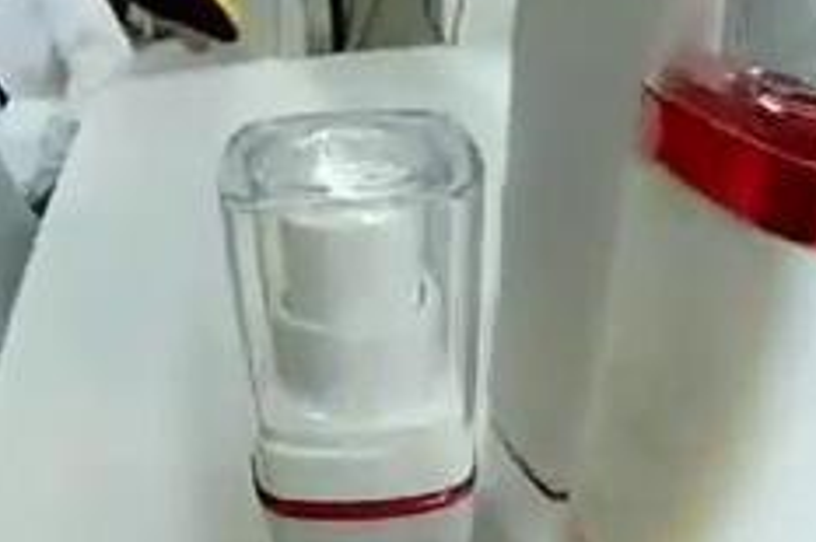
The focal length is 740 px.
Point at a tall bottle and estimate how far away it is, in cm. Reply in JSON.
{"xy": [351, 208], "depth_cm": 7.5}
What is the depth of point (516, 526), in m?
0.18
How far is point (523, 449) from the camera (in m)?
0.16
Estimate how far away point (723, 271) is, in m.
0.07
